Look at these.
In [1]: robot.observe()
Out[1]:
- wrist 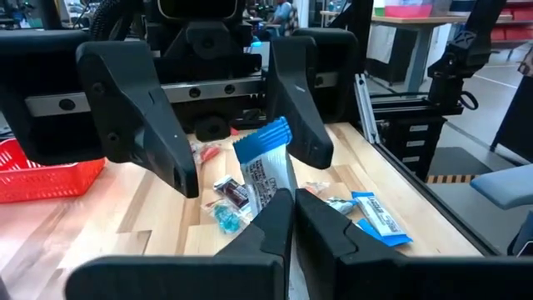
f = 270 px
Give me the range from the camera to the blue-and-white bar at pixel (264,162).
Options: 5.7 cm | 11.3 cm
11.3 cm
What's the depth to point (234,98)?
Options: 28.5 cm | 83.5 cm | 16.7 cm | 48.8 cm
16.7 cm
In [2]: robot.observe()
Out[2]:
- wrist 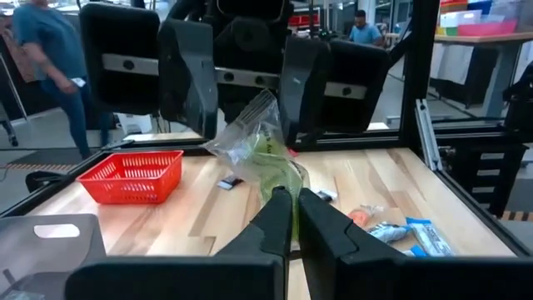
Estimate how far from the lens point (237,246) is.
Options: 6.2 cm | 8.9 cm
6.2 cm
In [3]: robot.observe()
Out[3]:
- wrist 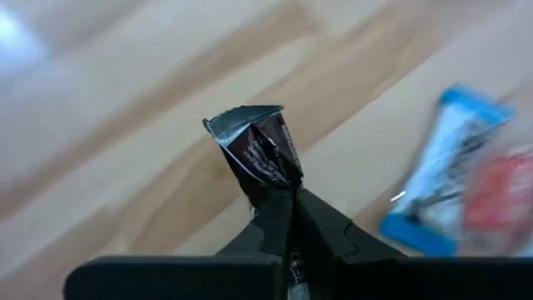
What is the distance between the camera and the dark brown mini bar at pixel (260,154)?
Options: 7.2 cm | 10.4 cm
10.4 cm
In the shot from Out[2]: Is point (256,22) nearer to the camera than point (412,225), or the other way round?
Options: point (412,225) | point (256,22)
point (256,22)
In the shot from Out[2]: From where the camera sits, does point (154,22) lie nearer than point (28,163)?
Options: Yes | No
Yes
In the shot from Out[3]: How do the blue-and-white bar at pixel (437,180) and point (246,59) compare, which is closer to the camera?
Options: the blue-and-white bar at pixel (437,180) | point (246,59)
the blue-and-white bar at pixel (437,180)
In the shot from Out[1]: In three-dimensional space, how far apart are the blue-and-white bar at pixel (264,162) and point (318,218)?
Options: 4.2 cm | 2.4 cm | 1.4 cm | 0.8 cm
4.2 cm
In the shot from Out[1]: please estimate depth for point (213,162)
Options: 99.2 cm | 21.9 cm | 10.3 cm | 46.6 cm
46.6 cm
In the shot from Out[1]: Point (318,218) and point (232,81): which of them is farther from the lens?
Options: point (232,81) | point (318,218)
point (232,81)
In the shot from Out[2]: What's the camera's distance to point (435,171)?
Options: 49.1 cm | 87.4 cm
49.1 cm
